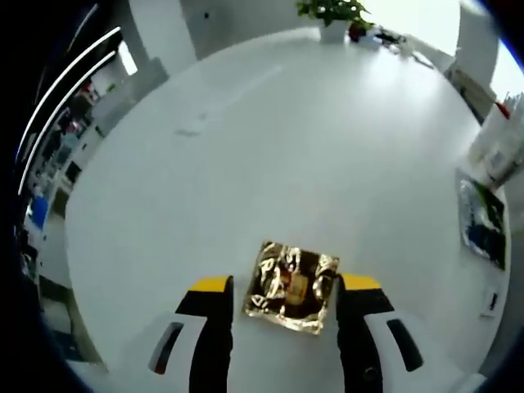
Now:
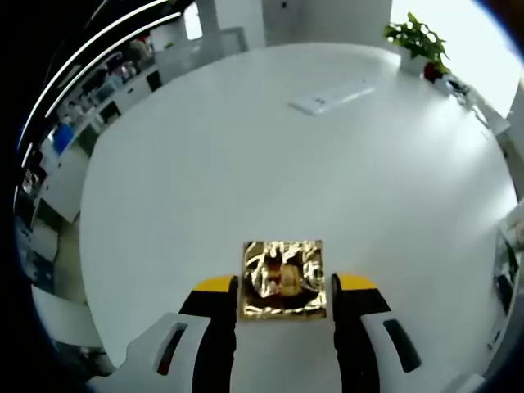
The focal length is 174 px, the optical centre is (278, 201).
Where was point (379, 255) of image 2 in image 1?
[238, 258]
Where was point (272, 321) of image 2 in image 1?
hidden
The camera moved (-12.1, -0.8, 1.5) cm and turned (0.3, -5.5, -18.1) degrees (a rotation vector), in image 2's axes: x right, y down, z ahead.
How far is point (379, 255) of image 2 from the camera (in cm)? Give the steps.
Match in image 1: (238, 258)
Lens distortion: too large to triangulate
Estimated depth ≈ 12.6 cm
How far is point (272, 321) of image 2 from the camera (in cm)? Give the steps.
Match in image 1: hidden, so can't triangulate
Estimated depth ≈ 10.7 cm
